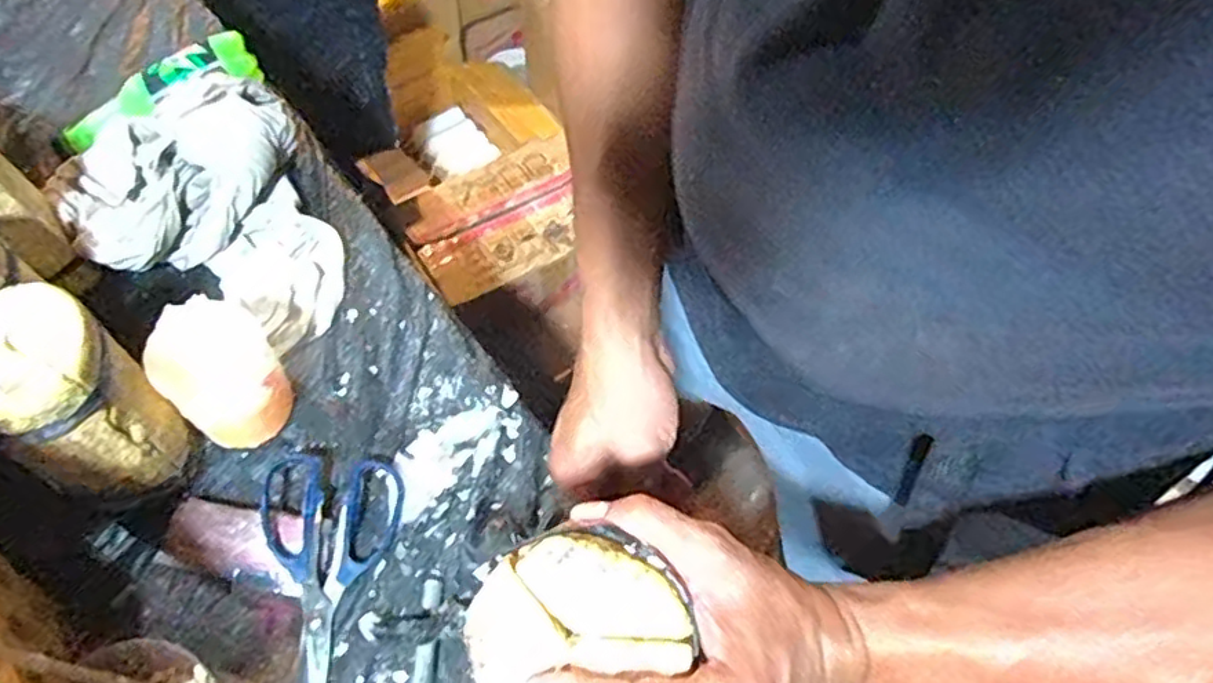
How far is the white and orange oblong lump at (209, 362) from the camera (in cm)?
53.4
